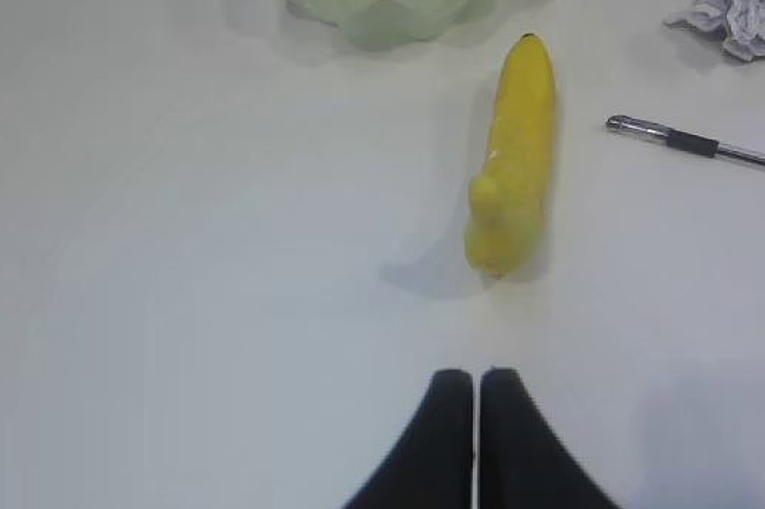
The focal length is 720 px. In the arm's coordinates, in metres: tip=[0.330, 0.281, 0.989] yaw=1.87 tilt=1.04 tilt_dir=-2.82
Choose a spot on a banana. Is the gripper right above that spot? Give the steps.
Banana: at (516, 163)
Where the gripper would land: below the image
Gap right in the image ≈ 0.019 m
Gap up in the image ≈ 0.233 m
Image right, in the arm's axes = (cos(yaw), sin(yaw)) = (cos(1.87), sin(1.87)) = (-0.295, 0.956)
Image up, in the arm's axes = (-sin(yaw), cos(yaw)) = (-0.956, -0.295)
Move = gap right × image right + gap up × image up = 0.019 × (-0.295, 0.956) + 0.233 × (-0.956, -0.295) = (-0.228, -0.051) m
Target = tip + move = (0.330, 0.281) + (-0.228, -0.051) = (0.102, 0.230) m
Length of the move = √((-0.228)² + (-0.051)²) = 0.234 m
Lined up (within 0.02 m)? 0.234 ≥ 0.02, so no
